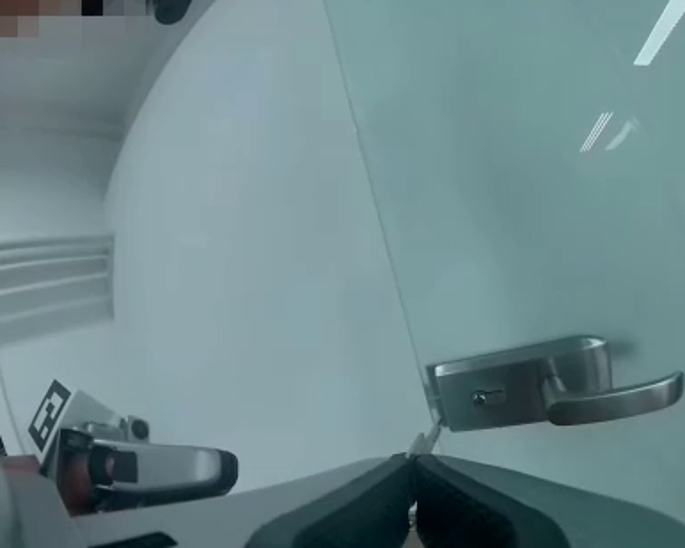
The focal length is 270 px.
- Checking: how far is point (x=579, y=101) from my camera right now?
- about 7.0 inches
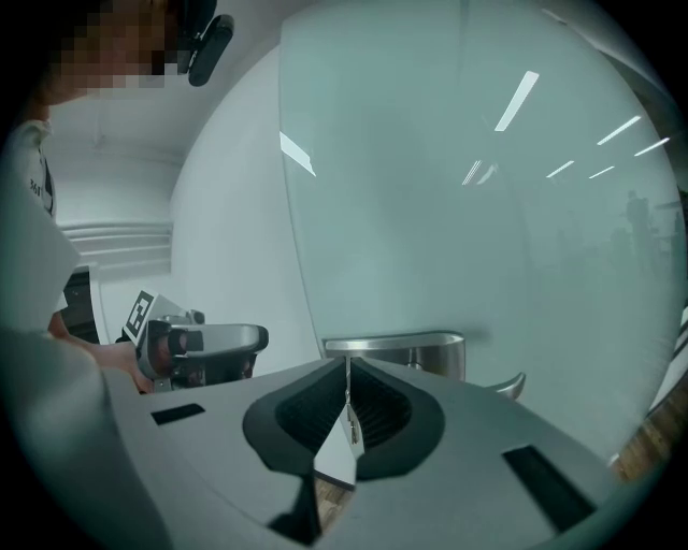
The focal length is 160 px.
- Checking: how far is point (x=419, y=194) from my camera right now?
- about 6.3 inches
